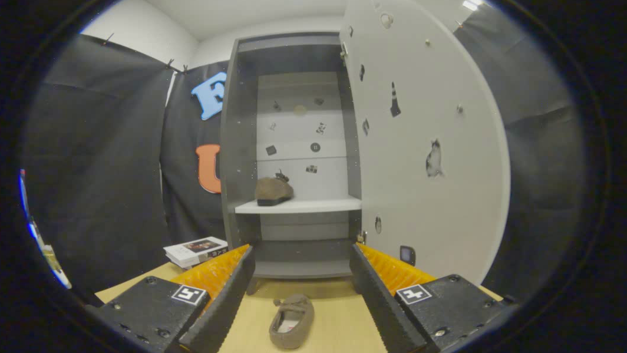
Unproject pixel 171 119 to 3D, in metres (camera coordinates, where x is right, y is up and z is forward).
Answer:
(-0.898, 0.414, 0.906)

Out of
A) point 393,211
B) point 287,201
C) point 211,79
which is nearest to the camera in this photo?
point 393,211

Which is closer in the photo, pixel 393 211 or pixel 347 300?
pixel 393 211

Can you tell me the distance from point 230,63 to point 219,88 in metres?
0.635

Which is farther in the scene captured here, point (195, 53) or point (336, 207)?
point (195, 53)

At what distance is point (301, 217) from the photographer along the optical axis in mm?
714

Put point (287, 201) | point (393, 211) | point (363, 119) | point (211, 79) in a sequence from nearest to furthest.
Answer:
point (393, 211), point (363, 119), point (287, 201), point (211, 79)

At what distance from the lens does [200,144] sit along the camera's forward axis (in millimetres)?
936

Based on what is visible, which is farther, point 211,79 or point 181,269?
point 211,79

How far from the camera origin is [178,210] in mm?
886

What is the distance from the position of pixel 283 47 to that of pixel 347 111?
0.357 meters

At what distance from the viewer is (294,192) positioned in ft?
2.373

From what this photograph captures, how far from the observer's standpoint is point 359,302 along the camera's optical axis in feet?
1.402

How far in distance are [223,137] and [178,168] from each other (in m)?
0.709

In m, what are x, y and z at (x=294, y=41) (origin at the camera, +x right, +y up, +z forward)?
(-0.052, 0.517, 0.473)

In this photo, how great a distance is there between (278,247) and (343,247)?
238 millimetres

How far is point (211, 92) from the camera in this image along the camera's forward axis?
961 millimetres

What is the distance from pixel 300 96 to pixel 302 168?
0.353 metres

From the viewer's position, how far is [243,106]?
57.3 cm

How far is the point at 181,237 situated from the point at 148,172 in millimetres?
486

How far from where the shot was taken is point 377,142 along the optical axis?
0.352 metres

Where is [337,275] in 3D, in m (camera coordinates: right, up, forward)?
(0.070, -0.302, 0.438)

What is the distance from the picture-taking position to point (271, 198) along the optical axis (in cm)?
50.9
